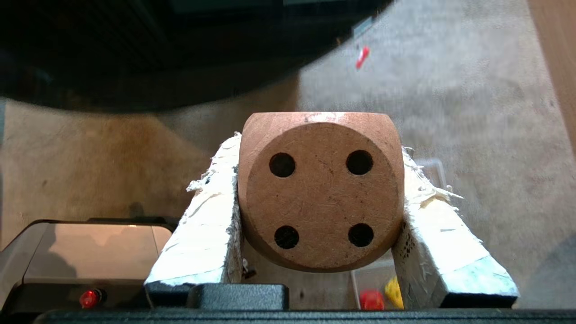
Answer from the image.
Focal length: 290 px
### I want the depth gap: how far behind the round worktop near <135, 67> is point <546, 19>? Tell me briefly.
499mm.

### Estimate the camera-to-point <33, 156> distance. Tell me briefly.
It's 756mm away.

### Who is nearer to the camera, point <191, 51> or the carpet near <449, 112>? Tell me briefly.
I'd say point <191, 51>.

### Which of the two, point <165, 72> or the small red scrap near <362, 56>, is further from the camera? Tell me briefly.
The small red scrap near <362, 56> lies farther out.

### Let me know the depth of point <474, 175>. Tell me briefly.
749mm from the camera.

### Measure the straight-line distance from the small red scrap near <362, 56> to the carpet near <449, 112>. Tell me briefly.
Just about 282mm.

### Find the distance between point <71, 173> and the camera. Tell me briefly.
Somewhere near 747mm.

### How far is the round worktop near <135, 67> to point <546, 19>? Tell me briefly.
roughly 1105mm

